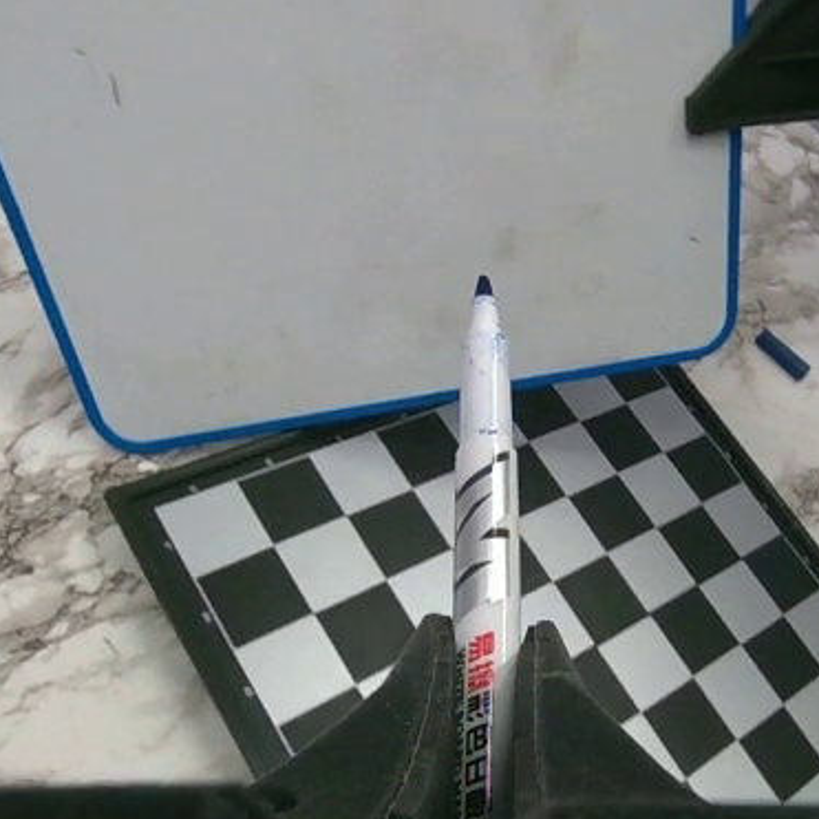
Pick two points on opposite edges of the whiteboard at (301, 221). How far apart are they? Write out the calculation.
Physical size ≈ 30.6 cm
Edge pixels: (12, 221), (738, 221)
Size in pixels = 738 − 12 = 726 px
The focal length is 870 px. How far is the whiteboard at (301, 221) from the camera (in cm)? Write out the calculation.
Depth = focal length × physical size ÷ size in pixels = 870 × 30.6 ÷ 726 = 36.7 cm
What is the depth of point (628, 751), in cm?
8.7
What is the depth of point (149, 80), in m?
0.320
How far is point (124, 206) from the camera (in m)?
0.340
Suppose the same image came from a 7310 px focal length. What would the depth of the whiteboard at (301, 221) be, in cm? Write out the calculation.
Depth = focal length × physical size ÷ size in pixels = 7310 × 30.6 ÷ 726 = 308.1 cm
